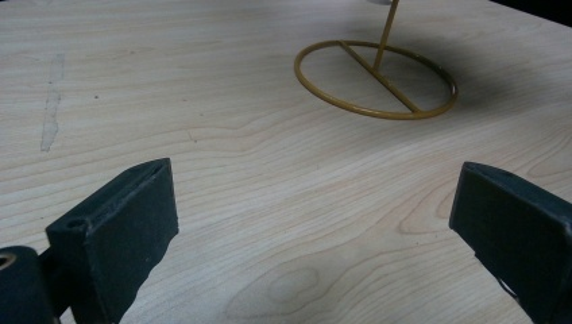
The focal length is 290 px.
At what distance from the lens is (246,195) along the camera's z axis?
0.17 metres

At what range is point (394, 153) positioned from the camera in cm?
20.6

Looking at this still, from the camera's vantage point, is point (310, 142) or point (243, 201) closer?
point (243, 201)

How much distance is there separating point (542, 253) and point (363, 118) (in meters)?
0.18

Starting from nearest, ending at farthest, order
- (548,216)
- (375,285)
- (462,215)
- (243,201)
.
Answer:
(548,216) → (462,215) → (375,285) → (243,201)

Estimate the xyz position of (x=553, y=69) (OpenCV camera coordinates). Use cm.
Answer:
(32.0, -11.1, 34.8)

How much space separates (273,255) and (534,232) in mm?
103

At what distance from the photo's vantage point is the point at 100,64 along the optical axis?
271mm

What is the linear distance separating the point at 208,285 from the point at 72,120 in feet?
0.54

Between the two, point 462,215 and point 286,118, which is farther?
point 286,118

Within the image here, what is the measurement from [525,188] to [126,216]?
9.6 cm

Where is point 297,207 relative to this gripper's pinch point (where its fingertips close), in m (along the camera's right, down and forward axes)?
(-0.003, 0.018, 0.052)

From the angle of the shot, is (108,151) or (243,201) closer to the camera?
(243,201)

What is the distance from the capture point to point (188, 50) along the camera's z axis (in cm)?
30.7

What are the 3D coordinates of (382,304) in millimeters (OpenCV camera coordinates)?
(43, 63, 129)

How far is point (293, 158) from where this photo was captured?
0.637 ft

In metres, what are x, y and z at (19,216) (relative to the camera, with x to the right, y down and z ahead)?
(-0.135, 0.027, 0.147)

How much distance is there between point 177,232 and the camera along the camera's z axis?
9.1 cm

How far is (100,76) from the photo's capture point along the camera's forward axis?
254 millimetres

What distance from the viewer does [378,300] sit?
5.13 inches

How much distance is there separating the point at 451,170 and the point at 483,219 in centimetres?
13.1

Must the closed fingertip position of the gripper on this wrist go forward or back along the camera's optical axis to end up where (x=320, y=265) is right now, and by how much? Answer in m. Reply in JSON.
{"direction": "forward", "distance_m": 0.027}

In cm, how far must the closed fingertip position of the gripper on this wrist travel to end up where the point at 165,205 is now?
5.4

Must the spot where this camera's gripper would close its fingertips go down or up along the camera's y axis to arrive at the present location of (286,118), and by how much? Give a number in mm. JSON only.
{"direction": "up", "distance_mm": 42}

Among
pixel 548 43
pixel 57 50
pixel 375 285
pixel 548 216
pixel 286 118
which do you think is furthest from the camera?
pixel 548 43

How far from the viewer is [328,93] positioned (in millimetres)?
257

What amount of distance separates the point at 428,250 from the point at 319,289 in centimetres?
6.3
